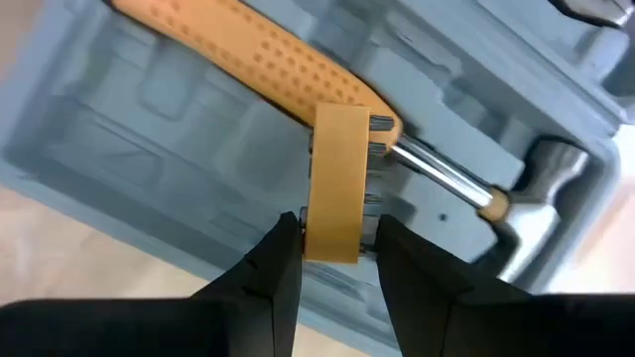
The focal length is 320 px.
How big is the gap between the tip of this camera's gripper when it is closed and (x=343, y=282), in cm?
2.9

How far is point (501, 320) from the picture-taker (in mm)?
45

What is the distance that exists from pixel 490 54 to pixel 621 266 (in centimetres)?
14.9

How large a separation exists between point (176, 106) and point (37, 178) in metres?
0.047

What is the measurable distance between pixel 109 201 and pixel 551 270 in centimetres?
17.3

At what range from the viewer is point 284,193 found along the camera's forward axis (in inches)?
4.73

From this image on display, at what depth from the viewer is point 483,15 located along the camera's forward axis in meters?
0.115

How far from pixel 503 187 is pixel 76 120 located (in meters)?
0.162

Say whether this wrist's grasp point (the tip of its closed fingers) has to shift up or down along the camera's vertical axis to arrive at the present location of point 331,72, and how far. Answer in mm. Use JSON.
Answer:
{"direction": "up", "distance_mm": 53}

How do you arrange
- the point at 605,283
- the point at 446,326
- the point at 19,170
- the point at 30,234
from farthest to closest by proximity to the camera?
the point at 605,283, the point at 30,234, the point at 19,170, the point at 446,326

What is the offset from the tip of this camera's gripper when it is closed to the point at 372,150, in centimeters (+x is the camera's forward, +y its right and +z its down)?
(0.5, 0.9, -2.8)

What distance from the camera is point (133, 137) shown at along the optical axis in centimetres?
11.4

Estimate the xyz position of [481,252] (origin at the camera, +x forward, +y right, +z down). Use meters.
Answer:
(0.134, 0.069, 0.032)

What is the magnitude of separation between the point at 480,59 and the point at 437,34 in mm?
19

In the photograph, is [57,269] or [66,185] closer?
[66,185]

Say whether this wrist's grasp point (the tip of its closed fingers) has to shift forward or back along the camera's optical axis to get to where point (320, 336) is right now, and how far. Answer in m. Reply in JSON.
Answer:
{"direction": "forward", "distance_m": 0.038}

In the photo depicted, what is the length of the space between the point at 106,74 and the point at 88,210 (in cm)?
4.7

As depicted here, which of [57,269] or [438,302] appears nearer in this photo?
[438,302]

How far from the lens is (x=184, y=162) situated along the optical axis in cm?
11.6

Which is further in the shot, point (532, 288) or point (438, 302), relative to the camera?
point (532, 288)

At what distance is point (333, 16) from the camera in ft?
0.368

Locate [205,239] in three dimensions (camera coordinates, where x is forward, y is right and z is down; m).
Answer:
(0.116, -0.040, 0.023)

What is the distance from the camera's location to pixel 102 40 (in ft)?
0.337

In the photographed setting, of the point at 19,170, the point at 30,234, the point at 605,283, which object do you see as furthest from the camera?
the point at 605,283

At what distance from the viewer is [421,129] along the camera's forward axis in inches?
4.75

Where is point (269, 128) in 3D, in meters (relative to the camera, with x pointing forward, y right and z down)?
(0.111, -0.016, -0.016)

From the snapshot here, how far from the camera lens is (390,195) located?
124 mm
